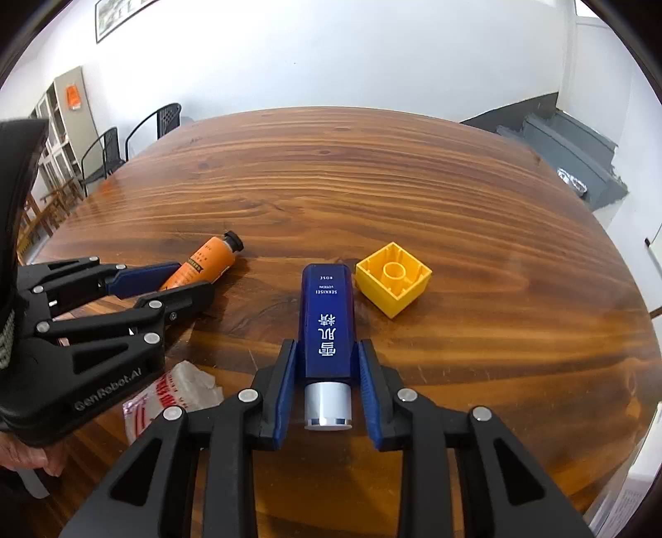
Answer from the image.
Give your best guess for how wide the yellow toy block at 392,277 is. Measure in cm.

About 3.5 cm.

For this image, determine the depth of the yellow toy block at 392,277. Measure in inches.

About 5.2 in.

